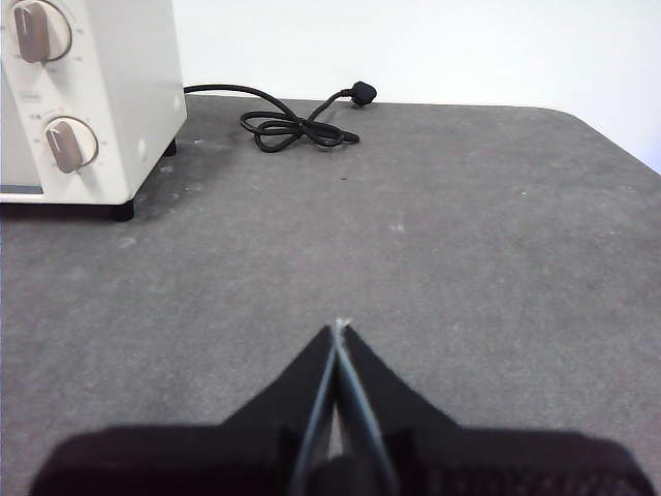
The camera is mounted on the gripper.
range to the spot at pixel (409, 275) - 36.1cm
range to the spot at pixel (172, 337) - 29.1cm
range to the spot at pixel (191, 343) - 28.7cm
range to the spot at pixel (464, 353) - 29.5cm
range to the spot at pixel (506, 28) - 68.4cm
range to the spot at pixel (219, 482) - 5.2cm
